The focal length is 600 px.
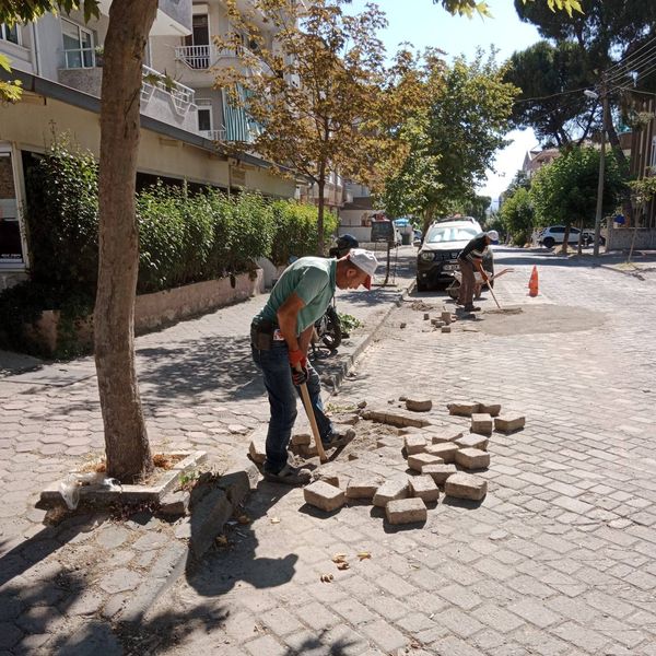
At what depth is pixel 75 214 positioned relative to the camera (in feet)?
27.3

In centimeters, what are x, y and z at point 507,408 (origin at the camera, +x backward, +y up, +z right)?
(-595, -79, 178)

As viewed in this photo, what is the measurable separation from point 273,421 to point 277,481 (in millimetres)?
455

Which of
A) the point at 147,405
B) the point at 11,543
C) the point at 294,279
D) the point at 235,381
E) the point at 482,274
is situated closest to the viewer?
the point at 11,543

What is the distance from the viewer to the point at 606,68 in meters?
35.7

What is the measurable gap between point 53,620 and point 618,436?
4.36 metres

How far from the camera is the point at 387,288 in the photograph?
17766 mm

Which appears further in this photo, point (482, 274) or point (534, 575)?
point (482, 274)

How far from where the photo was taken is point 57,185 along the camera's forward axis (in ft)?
27.0

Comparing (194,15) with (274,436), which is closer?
(274,436)

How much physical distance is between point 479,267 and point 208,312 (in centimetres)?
560

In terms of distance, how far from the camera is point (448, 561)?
3230 mm

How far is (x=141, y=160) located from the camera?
13.4 metres

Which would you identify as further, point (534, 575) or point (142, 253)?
point (142, 253)

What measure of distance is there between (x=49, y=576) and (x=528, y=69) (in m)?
46.1

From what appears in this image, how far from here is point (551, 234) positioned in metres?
46.9

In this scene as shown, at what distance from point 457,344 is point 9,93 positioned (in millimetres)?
6838

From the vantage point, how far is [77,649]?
2453 millimetres

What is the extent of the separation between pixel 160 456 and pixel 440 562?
2.00 metres

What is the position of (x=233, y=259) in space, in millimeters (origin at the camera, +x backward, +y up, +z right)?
(-13805, 1565, -2166)

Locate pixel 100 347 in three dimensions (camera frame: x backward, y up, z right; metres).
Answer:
(-3.57, -0.11, -1.35)

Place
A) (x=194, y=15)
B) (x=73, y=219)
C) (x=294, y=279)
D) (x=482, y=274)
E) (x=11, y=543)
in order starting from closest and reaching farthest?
(x=11, y=543), (x=294, y=279), (x=73, y=219), (x=482, y=274), (x=194, y=15)

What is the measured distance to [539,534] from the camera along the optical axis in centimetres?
348
